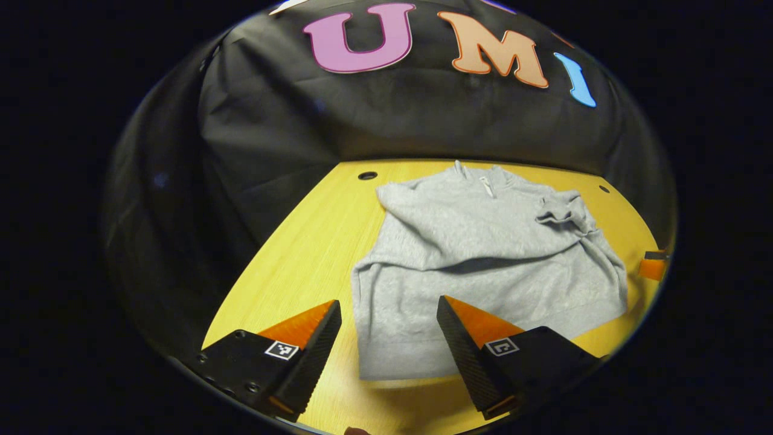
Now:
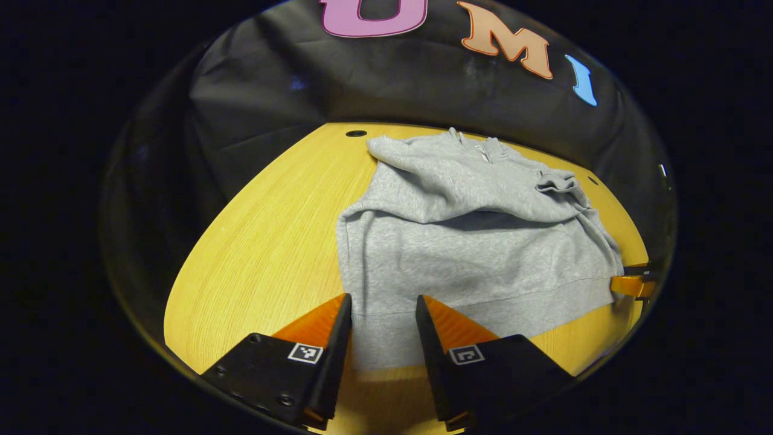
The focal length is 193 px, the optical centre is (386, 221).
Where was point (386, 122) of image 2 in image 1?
[396, 158]
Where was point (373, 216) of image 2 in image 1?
[380, 267]
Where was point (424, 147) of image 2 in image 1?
[429, 189]
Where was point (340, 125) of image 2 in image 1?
[353, 166]
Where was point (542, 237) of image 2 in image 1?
[534, 272]
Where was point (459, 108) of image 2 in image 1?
[461, 137]
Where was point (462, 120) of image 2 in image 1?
[467, 149]
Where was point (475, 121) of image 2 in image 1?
[479, 148]
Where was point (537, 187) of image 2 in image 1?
[537, 219]
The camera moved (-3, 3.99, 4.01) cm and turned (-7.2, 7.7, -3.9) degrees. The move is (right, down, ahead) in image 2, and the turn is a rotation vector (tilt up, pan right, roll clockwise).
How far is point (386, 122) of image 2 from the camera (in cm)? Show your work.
In image 1: (396, 158)
Lens distortion: too large to triangulate
Depth: about 51.3 cm
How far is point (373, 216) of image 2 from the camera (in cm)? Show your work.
In image 1: (380, 267)
Lens distortion: too large to triangulate
Depth: about 20.7 cm
